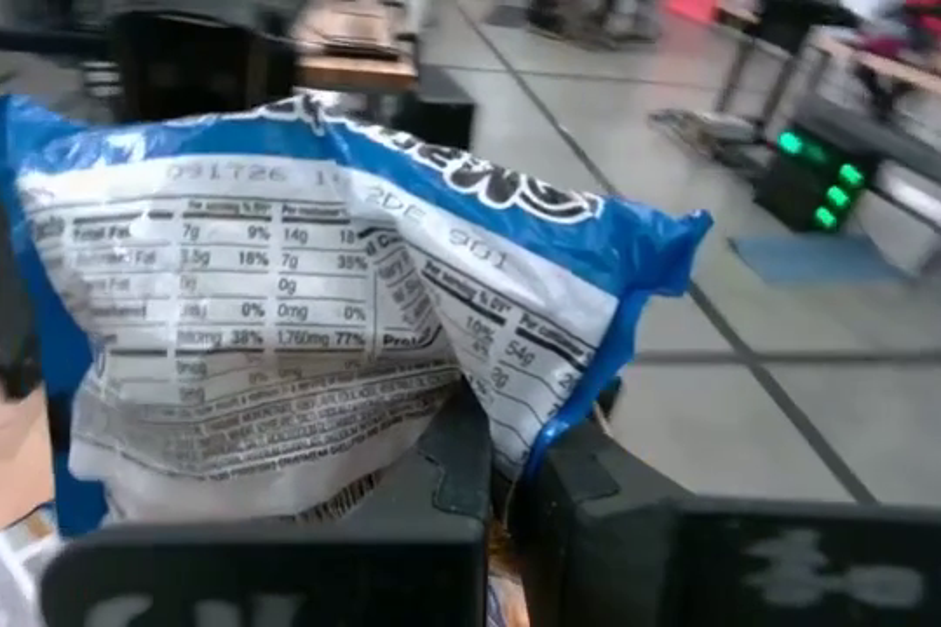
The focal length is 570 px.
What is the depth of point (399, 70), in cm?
207.1
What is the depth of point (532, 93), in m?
4.100
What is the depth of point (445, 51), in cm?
472.3
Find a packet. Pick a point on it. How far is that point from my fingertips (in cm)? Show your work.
Where the fingertips would meet: pixel (489, 406), depth ≈ 10.9 cm
Packet: pixel (290, 262), depth ≈ 9.5 cm
Ahead = object depth − fingertip depth = 9.5 − 10.9 = -1.4 cm
Right of the fingertips ≈ -3.5 cm
Down from the fingertips ≈ -2.6 cm
Total distance = √(ahead² + right² + down²) = √((-1.4)² + (-3.5)² + (-2.6)²) = 4.6 cm
